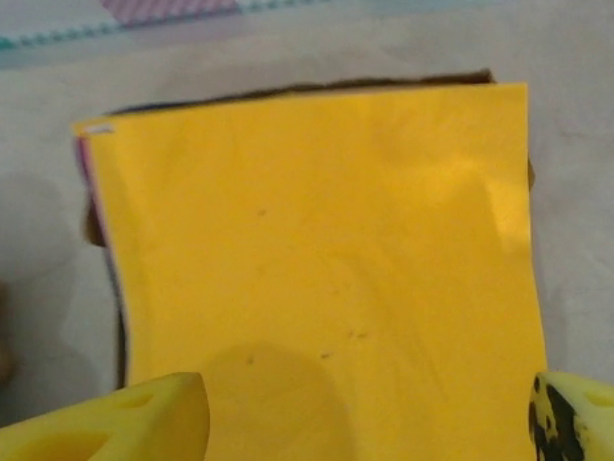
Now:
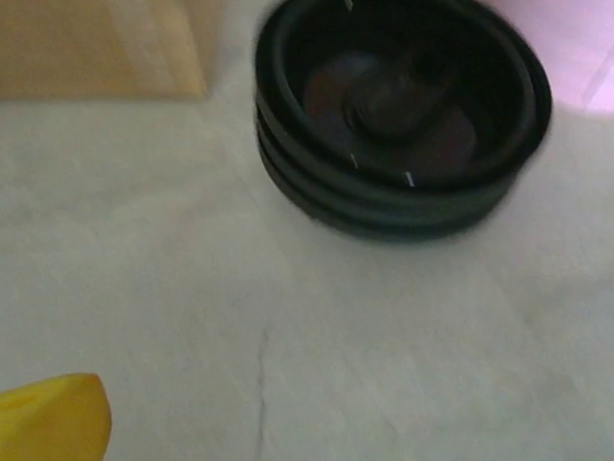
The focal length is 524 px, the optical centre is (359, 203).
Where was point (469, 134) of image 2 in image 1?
out of view
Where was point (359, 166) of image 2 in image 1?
out of view
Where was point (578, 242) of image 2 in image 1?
out of view
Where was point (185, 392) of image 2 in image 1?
out of view
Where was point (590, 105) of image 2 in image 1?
out of view
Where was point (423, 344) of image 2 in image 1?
out of view
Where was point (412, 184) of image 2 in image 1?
out of view
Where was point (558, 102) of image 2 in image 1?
out of view
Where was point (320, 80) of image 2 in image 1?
out of view
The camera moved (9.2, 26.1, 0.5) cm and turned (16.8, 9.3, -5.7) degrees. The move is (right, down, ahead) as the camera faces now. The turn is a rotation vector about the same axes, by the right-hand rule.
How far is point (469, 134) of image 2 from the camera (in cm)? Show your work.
Same point in image 1: out of view, so can't triangulate
Estimated depth ≈ 16.7 cm
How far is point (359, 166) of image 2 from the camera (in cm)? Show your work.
Same point in image 1: out of view, so can't triangulate
Estimated depth ≈ 13.5 cm
